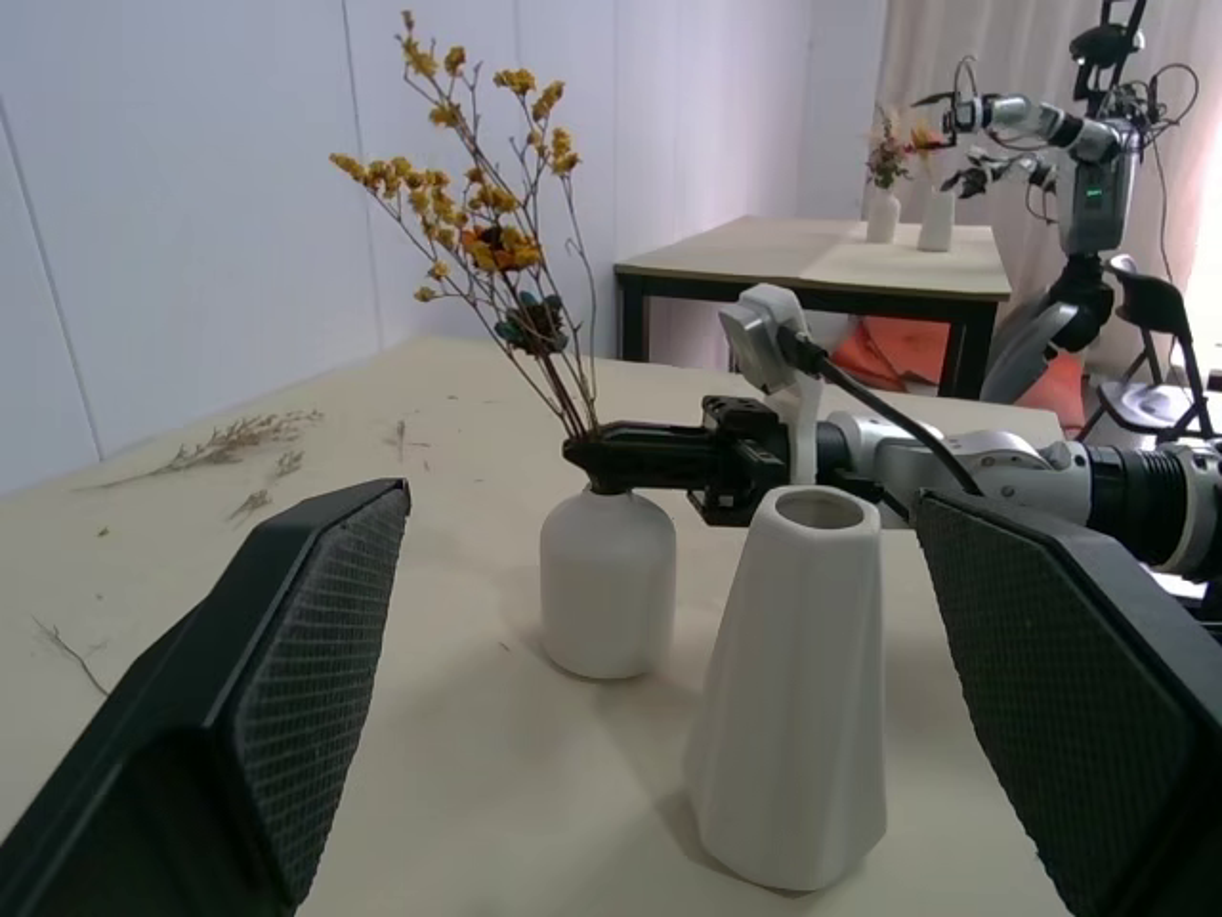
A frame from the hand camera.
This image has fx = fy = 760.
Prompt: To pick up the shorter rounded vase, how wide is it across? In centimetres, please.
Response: Approximately 6.7cm.

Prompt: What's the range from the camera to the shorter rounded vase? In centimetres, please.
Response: Approximately 35.9cm.

